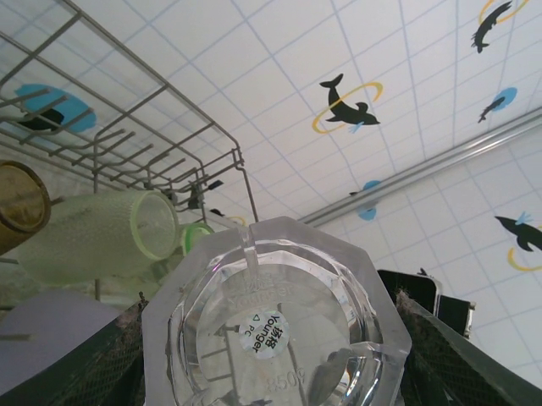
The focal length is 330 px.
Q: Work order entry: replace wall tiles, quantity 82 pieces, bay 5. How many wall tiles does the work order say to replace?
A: 82 pieces
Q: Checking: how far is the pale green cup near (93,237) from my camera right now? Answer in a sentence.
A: Along the camera's viewing axis, the pale green cup near (93,237) is 24.7 centimetres out.
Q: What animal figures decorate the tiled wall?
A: Dolphins or seals with yellow rings
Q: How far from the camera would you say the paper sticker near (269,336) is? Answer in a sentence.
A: The camera is separated from the paper sticker near (269,336) by 9.0 centimetres.
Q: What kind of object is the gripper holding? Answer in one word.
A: Cup
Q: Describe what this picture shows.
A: A gripper holds a clear faceted cup with a round sticker on its base, near a wire rack of cups and a white tiled wall decorated with sea animals.
